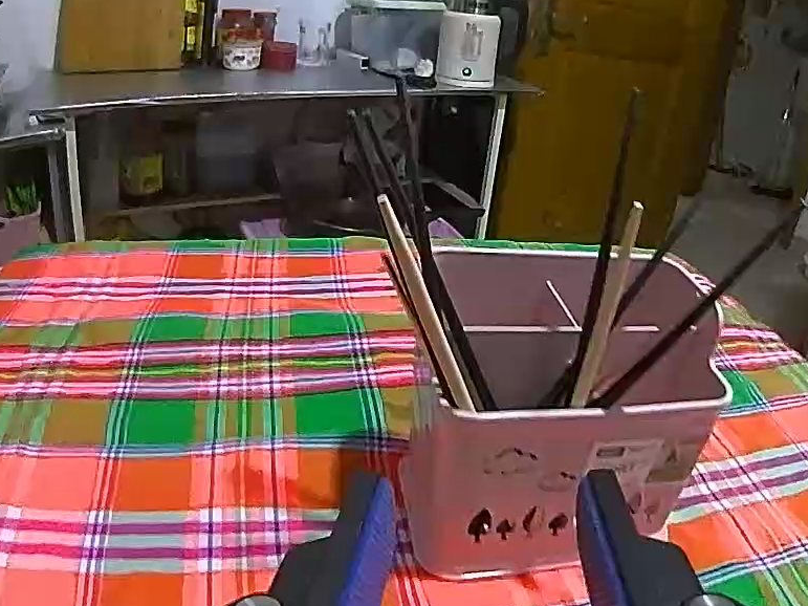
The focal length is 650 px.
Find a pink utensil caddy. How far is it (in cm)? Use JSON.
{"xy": [488, 484], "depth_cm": 29.1}
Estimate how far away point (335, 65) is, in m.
1.546
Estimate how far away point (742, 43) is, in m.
3.412
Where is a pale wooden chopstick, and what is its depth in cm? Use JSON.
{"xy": [431, 323], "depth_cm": 24.6}
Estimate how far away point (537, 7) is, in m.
1.571
